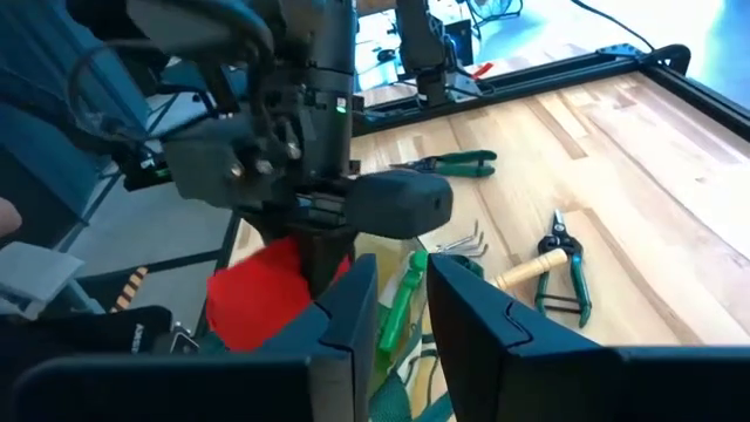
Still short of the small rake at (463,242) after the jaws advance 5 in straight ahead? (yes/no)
yes

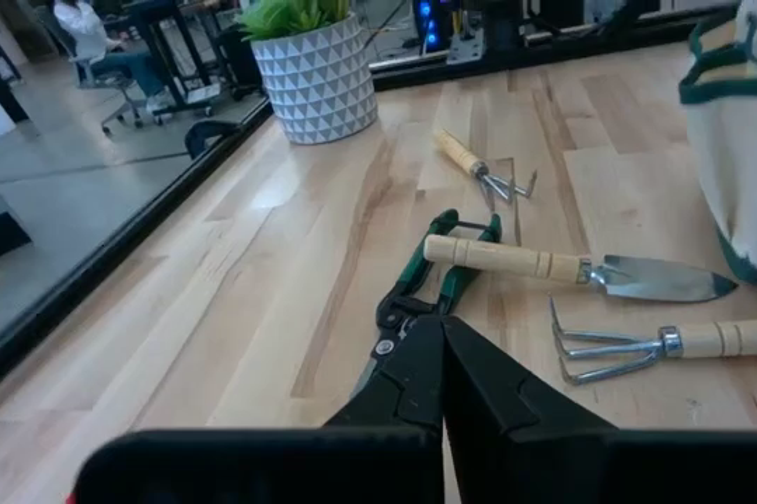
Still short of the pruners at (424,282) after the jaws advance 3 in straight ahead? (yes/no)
yes

